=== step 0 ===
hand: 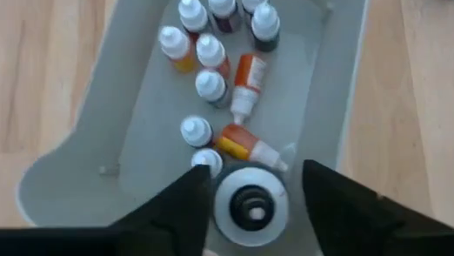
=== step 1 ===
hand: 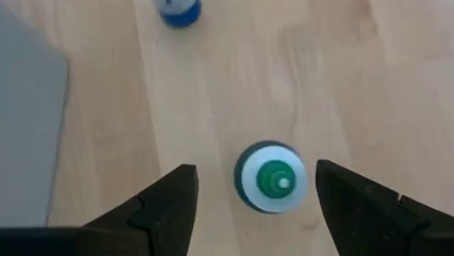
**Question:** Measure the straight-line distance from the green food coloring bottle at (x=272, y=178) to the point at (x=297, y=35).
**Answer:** 144 mm

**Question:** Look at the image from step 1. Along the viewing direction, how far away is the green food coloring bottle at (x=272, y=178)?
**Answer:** 106 mm

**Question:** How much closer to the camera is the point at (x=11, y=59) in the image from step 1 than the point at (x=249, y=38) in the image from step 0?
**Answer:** 44 mm

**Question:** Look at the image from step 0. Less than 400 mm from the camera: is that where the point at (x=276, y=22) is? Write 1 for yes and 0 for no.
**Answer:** 1

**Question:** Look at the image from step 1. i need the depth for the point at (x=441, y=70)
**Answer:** 203 mm

